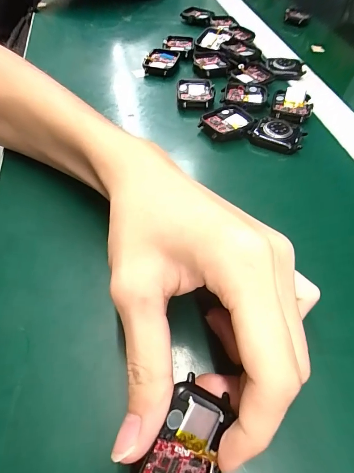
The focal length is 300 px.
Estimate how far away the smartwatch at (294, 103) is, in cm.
29.3
